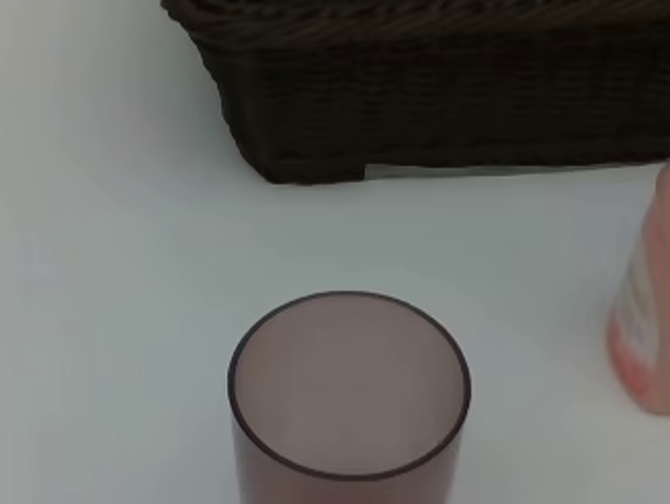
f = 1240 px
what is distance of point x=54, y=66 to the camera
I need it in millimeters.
607 millimeters.
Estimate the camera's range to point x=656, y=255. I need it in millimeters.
438 millimeters.
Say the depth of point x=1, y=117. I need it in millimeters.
579 millimeters.
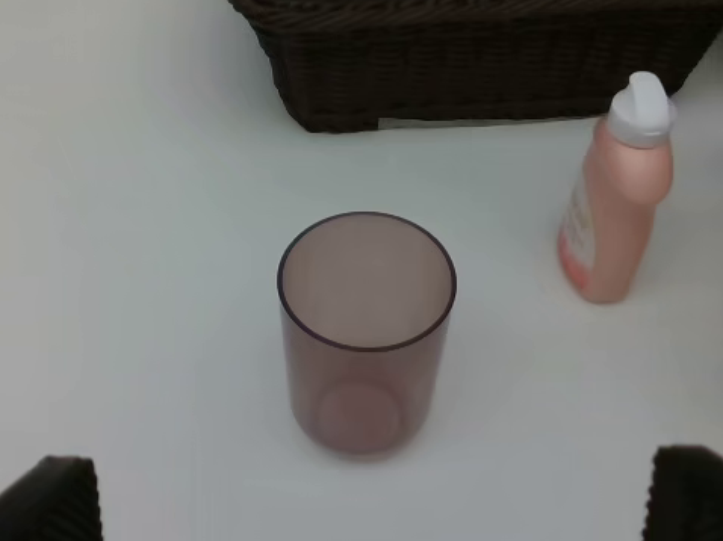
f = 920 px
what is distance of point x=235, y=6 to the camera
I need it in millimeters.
469 millimeters.
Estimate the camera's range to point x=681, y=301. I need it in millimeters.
480 millimeters.
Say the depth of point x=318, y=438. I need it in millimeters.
407 millimeters.
